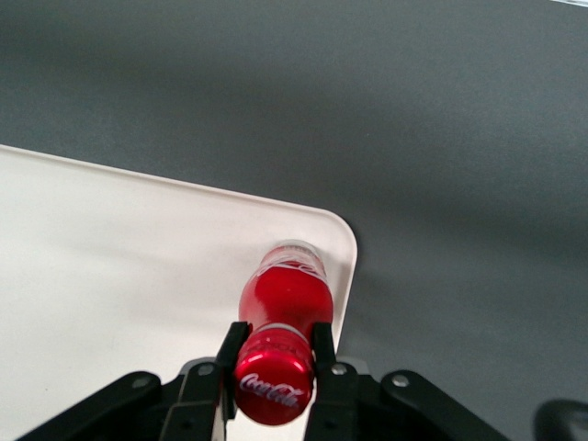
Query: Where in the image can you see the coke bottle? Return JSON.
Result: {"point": [283, 312]}
